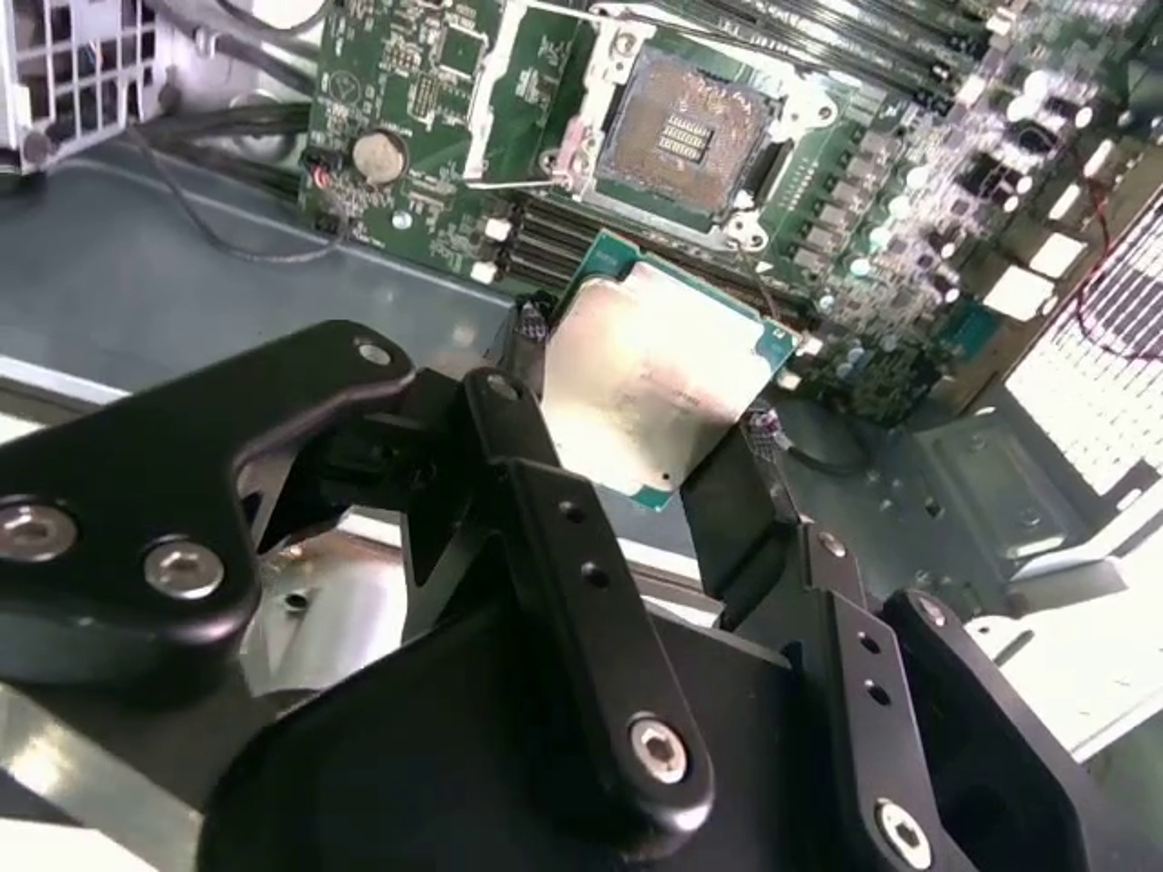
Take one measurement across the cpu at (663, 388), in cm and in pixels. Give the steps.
Real span ≈ 4.3 cm
Opposite edges: (552, 329), (728, 424)
Span in the image = sqrt((728 - 552)^2 + (424 - 329)^2) = 200 px
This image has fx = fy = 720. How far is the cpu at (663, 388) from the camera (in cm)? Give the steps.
Distance from the camera = focal length * real span / span in the image = 720 * 4.3 / 200 = 15.5 cm
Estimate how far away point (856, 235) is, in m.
0.308
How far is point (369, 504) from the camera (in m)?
0.107
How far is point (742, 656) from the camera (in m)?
0.092
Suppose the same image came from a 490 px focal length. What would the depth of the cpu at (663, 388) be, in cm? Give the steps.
Distance from the camera = focal length * real span / span in the image = 490 * 4.3 / 200 = 10.5 cm
